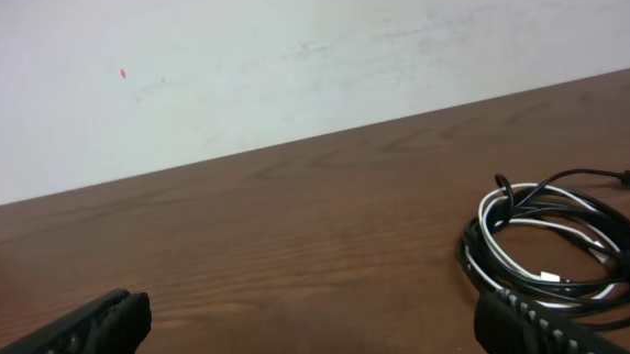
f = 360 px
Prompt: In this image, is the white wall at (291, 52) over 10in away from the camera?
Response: Yes

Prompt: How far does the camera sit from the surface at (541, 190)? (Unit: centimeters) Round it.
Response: 35cm

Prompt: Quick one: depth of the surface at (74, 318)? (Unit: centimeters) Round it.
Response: 7cm

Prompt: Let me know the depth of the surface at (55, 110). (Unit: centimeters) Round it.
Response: 54cm

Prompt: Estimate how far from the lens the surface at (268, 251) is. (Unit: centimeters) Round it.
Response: 38cm

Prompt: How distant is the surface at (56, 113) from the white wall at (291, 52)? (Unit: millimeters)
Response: 374mm

